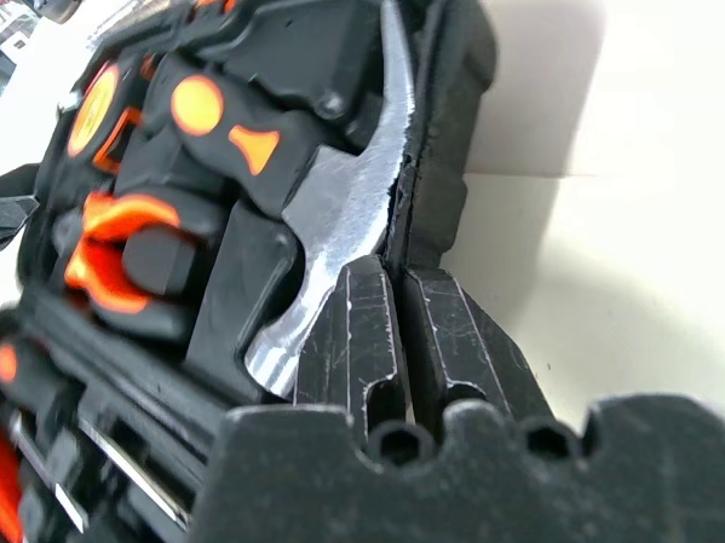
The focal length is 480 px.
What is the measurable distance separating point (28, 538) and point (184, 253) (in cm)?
11.1

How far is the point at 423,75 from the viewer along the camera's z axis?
10.7 centimetres

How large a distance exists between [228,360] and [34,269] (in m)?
0.160

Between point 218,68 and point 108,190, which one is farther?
point 108,190

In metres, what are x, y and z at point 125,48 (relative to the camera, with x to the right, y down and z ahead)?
(-0.109, -0.102, 0.215)

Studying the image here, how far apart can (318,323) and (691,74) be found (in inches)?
4.65

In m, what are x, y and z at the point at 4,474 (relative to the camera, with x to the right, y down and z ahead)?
(-0.149, 0.085, 0.196)

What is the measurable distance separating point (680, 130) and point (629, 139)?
11 mm

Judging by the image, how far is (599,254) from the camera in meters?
0.118

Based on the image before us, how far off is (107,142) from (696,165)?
21.3 centimetres

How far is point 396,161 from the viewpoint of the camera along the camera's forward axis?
0.106m

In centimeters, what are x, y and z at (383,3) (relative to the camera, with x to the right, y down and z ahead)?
(0.5, -7.0, 12.3)

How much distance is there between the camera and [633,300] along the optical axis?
0.364 ft

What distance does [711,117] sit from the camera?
116mm

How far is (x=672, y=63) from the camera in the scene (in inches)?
4.91

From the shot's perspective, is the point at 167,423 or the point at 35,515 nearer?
the point at 167,423

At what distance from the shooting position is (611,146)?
4.97 inches

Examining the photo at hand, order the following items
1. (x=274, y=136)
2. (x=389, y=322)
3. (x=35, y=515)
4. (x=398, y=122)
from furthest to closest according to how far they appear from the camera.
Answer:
(x=35, y=515) > (x=274, y=136) > (x=398, y=122) > (x=389, y=322)

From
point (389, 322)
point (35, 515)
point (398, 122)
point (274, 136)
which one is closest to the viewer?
point (389, 322)

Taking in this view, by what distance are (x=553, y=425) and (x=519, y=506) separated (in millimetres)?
14

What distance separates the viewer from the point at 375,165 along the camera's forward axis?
4.32 inches

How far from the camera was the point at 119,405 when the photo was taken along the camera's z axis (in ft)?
0.487

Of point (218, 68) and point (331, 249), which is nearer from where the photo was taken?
point (331, 249)
